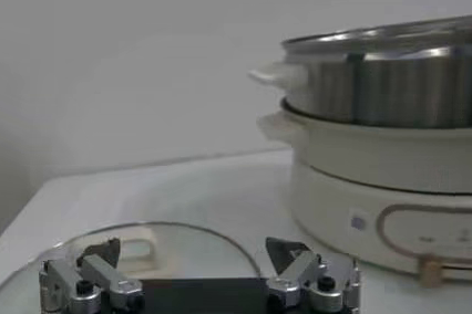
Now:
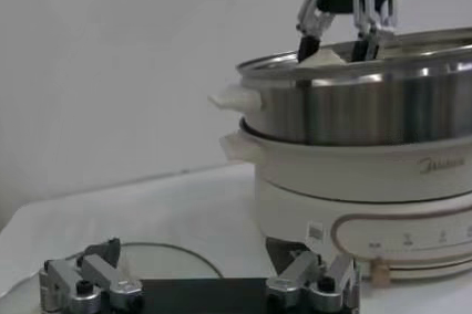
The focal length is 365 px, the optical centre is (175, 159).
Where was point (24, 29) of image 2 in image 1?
[62, 1]
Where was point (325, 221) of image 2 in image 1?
[370, 211]
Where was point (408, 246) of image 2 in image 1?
[465, 242]
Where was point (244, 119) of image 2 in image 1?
[285, 99]
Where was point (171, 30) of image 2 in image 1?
[210, 8]
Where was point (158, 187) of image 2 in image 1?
[188, 170]
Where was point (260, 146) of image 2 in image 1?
[302, 126]
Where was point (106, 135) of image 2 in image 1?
[138, 114]
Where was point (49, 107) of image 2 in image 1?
[82, 83]
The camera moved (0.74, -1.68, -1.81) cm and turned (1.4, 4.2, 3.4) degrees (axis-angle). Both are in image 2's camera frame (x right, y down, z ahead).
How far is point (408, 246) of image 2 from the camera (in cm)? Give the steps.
Match in image 1: (465, 242)
Lens distortion: too large to triangulate
Depth by eye: about 33.7 cm
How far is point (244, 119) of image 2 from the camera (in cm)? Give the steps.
Match in image 1: (285, 99)
Lens distortion: small
With the camera's turn undone = (285, 99) rotated by (-1.4, -4.2, -3.4) degrees = (253, 104)
Disparity in y = 104 - 119 = -15 px
Pixels from centre = 104 - 159 = -55 px
Depth = (focal length * move down - pixels from centre * move ahead) / disparity = (365 * (-1.68) - (-55) * (-1.81)) / (-15) = (-613.2 - 99.55) / (-15) = -712.75 / (-15) = 47.5 cm
